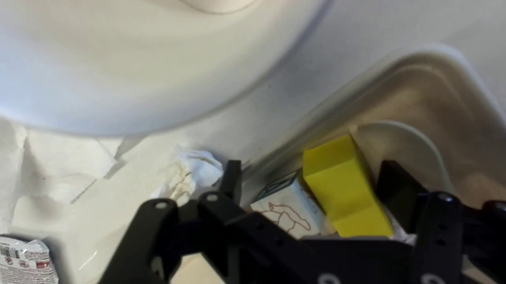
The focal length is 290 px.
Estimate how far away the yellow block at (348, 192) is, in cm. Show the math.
Physical span: about 2.8 cm
Edges: (320, 205), (370, 183)
Apparent span = sqrt((370 - 320)^2 + (205 - 183)^2) = 55 px
Depth = focal length * physical span / apparent span = 290 * 2.8 / 55 = 14.8 cm
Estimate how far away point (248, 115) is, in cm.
17.1
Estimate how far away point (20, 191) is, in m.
0.214
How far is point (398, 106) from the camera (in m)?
0.153
